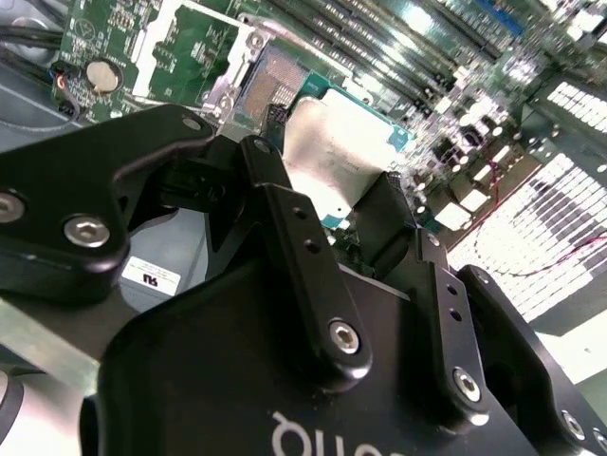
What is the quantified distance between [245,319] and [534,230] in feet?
1.172

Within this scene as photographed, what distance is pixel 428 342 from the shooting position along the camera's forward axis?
83 mm

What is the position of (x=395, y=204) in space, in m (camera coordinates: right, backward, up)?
(0.036, -0.143, 0.008)

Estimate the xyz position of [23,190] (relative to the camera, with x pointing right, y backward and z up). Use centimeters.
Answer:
(-4.7, -6.3, 0.6)

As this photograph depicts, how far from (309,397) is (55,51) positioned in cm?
30.4

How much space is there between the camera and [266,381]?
0.204 feet

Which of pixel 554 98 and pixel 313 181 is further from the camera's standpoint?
pixel 554 98

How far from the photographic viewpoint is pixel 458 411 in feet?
0.227

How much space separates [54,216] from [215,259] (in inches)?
2.05

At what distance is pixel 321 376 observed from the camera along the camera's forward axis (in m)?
0.063

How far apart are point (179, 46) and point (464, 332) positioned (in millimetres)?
241

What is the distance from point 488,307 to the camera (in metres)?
0.116

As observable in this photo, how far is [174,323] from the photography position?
62 mm

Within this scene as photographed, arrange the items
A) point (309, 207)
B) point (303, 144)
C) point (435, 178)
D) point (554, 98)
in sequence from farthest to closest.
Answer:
point (435, 178)
point (554, 98)
point (303, 144)
point (309, 207)

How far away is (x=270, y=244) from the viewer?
8.5cm

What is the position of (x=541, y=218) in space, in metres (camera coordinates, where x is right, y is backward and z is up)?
(0.218, -0.339, 0.007)

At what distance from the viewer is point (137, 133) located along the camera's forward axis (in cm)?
9.2

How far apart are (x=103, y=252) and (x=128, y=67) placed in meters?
0.236

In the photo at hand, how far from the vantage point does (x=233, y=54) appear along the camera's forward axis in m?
0.234

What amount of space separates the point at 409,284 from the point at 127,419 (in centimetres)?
8.3

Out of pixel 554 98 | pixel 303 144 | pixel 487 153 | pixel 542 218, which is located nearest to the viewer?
pixel 303 144

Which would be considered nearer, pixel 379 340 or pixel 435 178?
pixel 379 340
